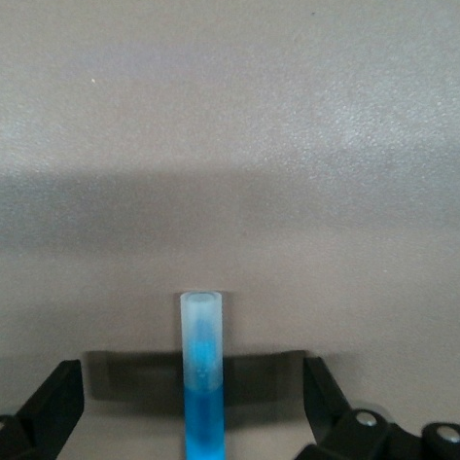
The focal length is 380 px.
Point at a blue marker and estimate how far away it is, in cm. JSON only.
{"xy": [201, 363], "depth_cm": 13.8}
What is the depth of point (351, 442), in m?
0.09
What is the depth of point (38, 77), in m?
0.13
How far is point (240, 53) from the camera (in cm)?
13.0
